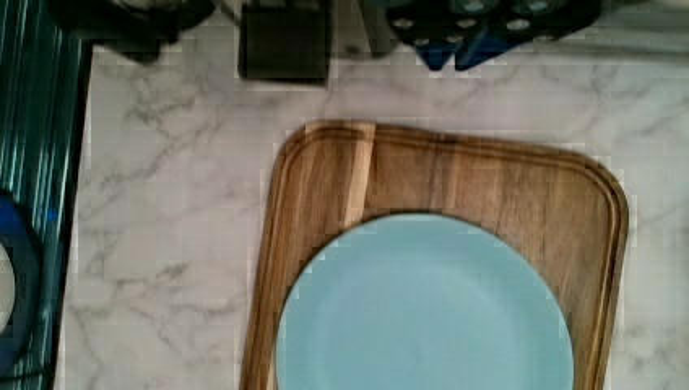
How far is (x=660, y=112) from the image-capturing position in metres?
0.43

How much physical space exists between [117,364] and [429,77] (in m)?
0.42

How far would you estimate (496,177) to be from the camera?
0.44 m

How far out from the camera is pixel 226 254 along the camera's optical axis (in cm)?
48.9

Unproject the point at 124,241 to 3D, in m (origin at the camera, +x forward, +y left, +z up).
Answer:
(0.505, 0.228, -0.051)

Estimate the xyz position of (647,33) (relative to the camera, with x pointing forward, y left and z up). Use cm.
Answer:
(43.1, -25.4, 13.5)

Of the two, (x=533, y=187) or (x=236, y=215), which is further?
(x=236, y=215)

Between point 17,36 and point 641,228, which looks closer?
point 641,228

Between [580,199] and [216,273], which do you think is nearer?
[580,199]

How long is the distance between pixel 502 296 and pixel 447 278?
0.158 feet

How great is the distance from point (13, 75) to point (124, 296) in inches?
10.21

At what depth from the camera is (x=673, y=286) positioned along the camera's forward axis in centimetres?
43.5

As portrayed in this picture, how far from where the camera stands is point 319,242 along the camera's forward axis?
46.4 centimetres

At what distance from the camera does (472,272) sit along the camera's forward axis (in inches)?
17.09

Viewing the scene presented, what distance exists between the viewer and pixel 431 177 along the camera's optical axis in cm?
44.9

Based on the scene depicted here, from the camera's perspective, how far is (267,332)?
47.4 cm

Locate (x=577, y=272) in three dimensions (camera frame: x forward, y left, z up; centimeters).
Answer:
(43.4, -19.5, -7.1)

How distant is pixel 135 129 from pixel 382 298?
29.5 cm

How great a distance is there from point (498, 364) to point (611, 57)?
0.935 ft

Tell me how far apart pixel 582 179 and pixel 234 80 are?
33.1cm

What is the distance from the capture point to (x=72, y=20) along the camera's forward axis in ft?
1.08
